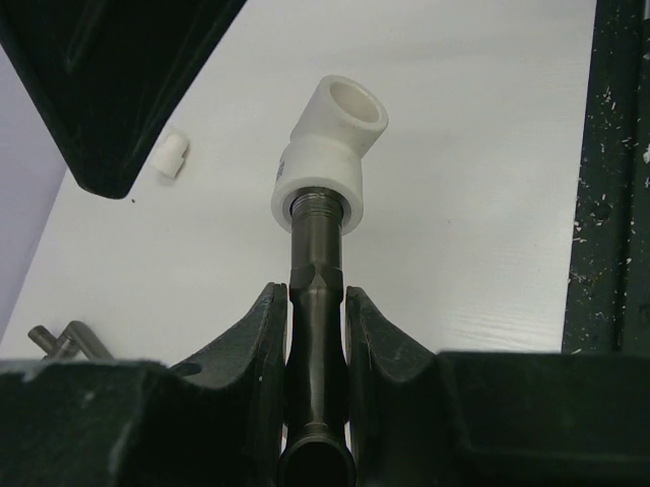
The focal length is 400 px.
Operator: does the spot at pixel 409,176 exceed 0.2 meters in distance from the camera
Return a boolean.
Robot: true
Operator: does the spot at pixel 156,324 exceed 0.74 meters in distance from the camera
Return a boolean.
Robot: false
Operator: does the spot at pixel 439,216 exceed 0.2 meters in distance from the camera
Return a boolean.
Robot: true
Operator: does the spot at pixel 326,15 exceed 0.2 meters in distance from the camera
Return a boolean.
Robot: true
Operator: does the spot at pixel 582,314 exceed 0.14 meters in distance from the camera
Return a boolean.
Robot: true
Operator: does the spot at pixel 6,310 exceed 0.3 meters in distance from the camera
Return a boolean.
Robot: true
